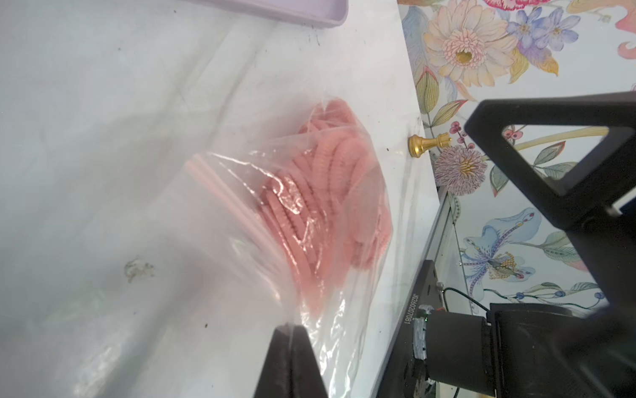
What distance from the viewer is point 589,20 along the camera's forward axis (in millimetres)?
395

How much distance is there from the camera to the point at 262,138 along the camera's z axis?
15.3cm

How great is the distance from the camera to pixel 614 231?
14.2 centimetres

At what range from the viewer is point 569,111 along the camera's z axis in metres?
0.12

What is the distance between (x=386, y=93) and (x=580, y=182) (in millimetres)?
227

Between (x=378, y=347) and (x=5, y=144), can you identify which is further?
(x=378, y=347)

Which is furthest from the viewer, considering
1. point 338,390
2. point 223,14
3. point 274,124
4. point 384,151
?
point 384,151

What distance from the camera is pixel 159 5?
4.22 inches

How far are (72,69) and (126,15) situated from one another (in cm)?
3.0

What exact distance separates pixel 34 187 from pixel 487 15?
21.81 inches

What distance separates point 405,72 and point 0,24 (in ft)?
1.37

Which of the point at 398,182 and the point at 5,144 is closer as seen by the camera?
the point at 5,144

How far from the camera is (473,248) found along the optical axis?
23.05 inches

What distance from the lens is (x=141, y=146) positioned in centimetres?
9.9

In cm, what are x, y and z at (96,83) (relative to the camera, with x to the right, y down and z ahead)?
(-7.5, -3.6, 8.7)

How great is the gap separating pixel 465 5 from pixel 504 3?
4.9cm

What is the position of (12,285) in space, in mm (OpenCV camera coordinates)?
(-81, 22, 69)

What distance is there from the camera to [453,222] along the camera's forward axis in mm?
579

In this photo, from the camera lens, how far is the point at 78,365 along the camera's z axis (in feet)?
0.27

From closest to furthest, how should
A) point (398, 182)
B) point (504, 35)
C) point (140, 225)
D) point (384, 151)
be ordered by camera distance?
point (140, 225)
point (384, 151)
point (398, 182)
point (504, 35)

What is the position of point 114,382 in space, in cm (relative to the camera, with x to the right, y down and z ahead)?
(-6.6, 5.5, 8.9)

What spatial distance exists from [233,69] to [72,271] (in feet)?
0.35

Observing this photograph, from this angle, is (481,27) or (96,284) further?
(481,27)
